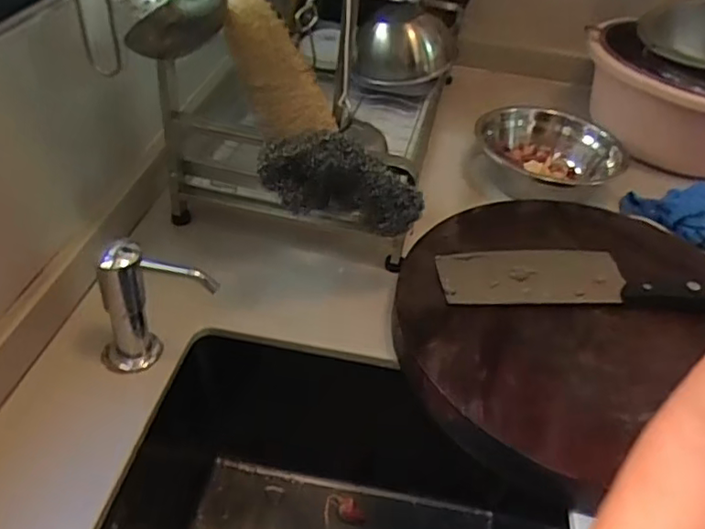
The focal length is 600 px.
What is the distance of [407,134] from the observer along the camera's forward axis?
846mm

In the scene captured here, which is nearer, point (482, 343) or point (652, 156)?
point (482, 343)

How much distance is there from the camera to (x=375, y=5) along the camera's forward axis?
0.984 meters

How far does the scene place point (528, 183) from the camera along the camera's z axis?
2.439 ft

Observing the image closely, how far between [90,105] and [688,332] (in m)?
0.598

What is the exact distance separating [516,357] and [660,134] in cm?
58.3

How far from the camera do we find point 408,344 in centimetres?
53.3

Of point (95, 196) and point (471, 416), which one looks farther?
point (95, 196)

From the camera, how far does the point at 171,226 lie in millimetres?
696

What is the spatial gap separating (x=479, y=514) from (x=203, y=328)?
0.379 m

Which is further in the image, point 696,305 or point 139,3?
point 696,305

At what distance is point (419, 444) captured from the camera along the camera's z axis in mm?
753

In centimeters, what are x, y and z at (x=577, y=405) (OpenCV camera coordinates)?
(18.4, 11.6, 49.3)

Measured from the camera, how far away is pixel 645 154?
3.186 ft

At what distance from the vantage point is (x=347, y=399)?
2.356 feet

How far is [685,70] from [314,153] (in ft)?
1.981

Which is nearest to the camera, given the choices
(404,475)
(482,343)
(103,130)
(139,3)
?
(139,3)

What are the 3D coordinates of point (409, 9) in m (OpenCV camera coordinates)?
(0.091, -0.404, 0.955)

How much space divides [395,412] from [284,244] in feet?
0.808

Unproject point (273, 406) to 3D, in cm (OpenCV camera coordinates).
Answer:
(-9.4, 16.9, 71.5)

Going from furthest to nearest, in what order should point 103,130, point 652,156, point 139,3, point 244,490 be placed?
1. point 652,156
2. point 244,490
3. point 103,130
4. point 139,3

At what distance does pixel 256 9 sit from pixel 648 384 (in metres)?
0.451

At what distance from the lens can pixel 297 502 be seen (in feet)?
2.240
